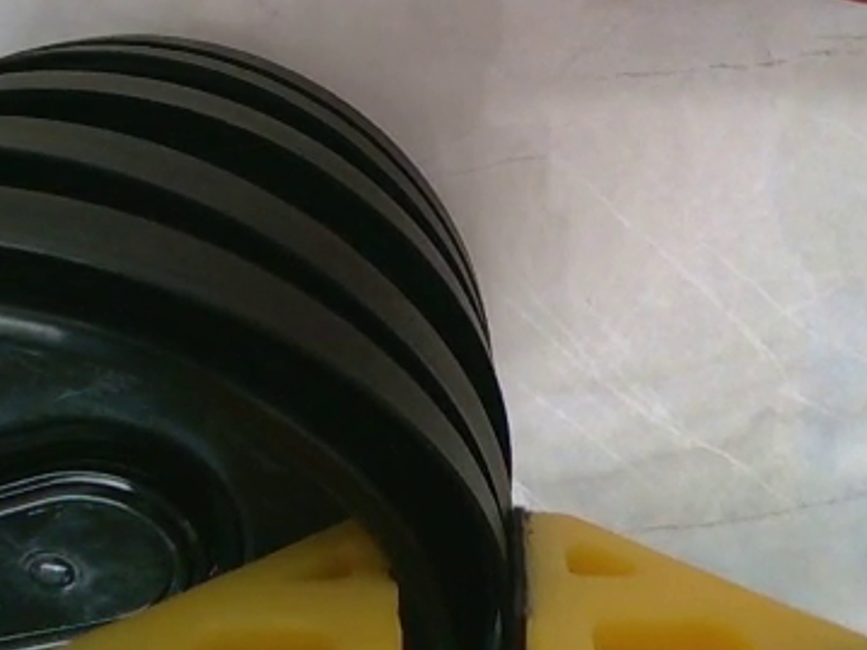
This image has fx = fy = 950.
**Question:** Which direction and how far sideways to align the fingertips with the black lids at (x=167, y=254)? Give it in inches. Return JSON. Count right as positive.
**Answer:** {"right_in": -0.9}

